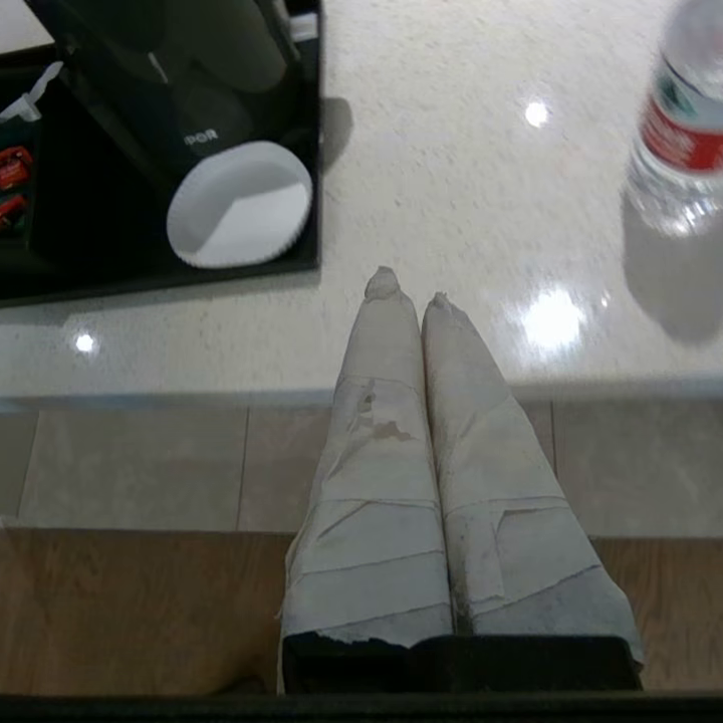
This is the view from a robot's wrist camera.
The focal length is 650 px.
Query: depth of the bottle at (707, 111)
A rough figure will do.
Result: About 29 centimetres.
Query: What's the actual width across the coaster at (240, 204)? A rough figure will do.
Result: About 11 centimetres.
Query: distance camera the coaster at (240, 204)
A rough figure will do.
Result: About 45 centimetres.
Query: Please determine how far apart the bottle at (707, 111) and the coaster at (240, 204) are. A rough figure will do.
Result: About 29 centimetres.
